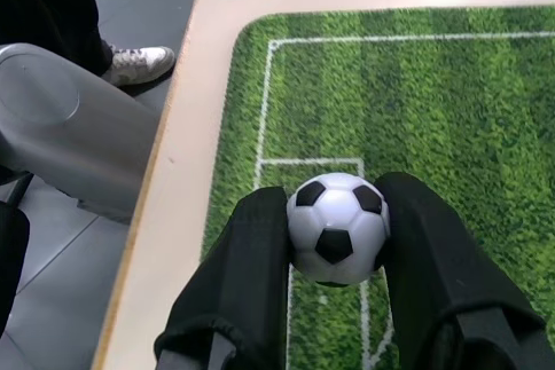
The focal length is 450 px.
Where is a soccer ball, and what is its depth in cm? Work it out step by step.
Location: (337, 212)
Edges: (335, 173), (342, 285)
Span in the image = √((342 - 335)² + (285 - 173)²) = 112 px
True span ≈ 2.2 cm
Depth = focal length × true span / span in the image = 450 × 2.2 / 112 = 8.8 cm
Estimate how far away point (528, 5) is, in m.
0.165
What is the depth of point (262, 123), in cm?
14.5
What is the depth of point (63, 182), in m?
0.370
